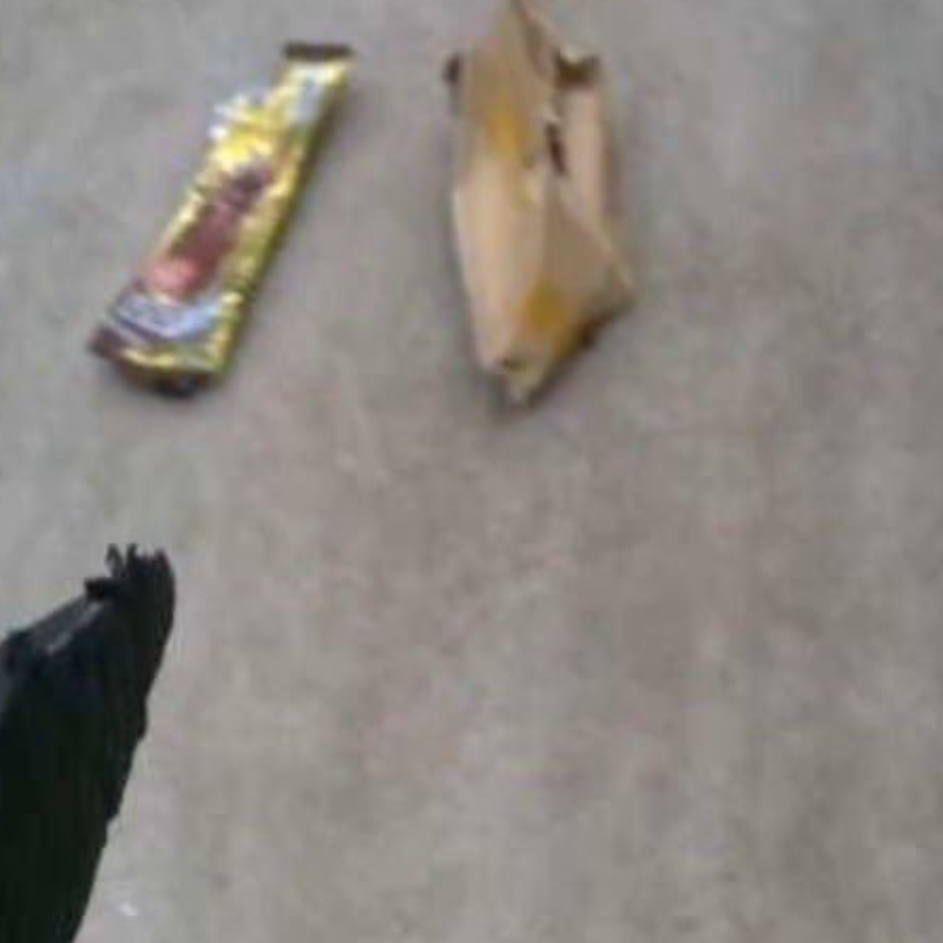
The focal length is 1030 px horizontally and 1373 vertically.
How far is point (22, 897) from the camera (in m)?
0.09
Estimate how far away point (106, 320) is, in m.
0.56
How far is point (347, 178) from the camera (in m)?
0.61
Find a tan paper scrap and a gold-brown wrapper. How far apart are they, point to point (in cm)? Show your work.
Tan paper scrap: pixel (531, 195), depth ≈ 48.2 cm
Gold-brown wrapper: pixel (227, 216), depth ≈ 59.1 cm
Gap in the image plane ≈ 17.5 cm
Depth gap = 59.1 - 48.2 = 10.9 cm
Distance = √(gap in the image plane² + depth gap²) = √(17.5² + 10.9²) = 20.6 cm
